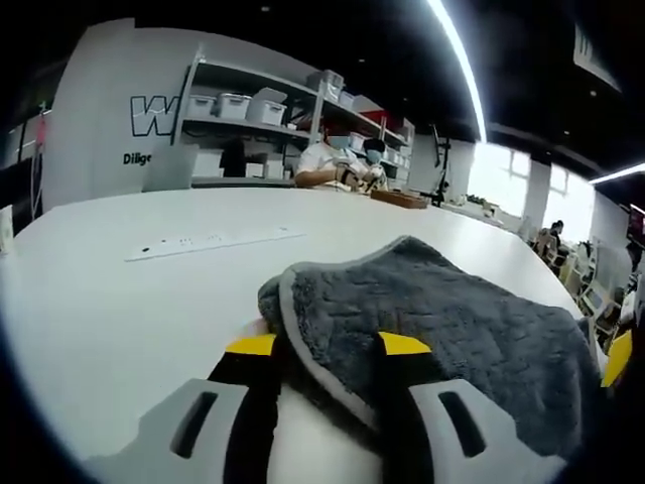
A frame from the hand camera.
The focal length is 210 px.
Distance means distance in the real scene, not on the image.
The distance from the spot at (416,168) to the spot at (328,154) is 4.64 m.
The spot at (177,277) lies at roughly 0.17 m from the camera.
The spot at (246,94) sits 1.94 m from the camera.
